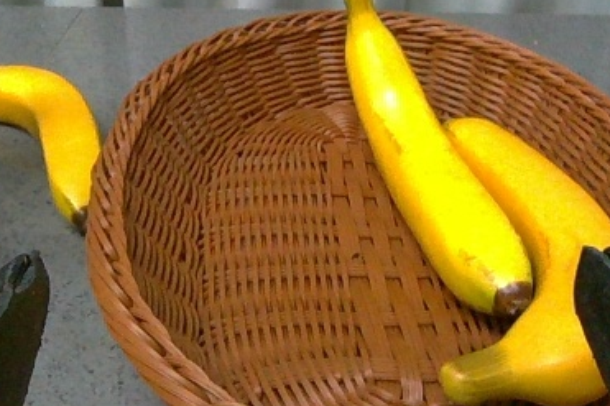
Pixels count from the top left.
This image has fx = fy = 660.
Is nudging the curved banana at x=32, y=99 to the left in the camera frame the way to close the gap between it and the gripper?
no

To find the curved banana in a copy of this photo flipped top-to-bottom, should you look on the right or left?
left

